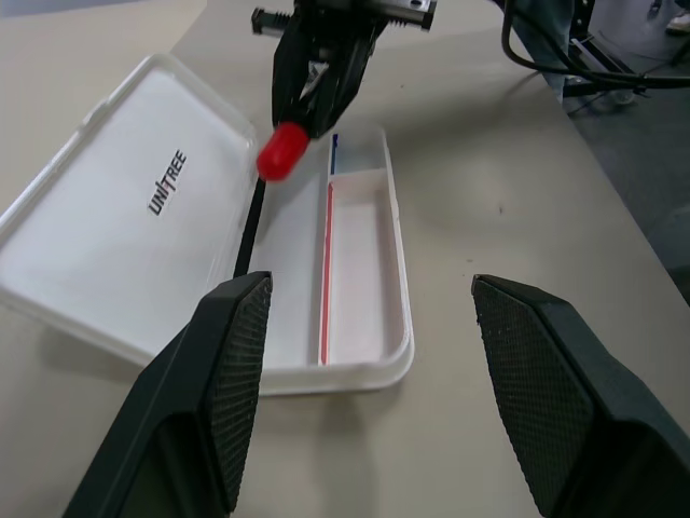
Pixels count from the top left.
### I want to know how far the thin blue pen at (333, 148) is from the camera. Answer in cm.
~29.5 centimeters.

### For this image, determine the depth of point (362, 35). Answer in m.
~0.228 meters.

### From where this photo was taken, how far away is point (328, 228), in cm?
~24.3 centimeters.

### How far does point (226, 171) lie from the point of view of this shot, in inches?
~10.2 inches.

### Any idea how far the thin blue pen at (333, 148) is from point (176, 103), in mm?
~103 millimeters.

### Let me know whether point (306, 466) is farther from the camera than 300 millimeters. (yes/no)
No.

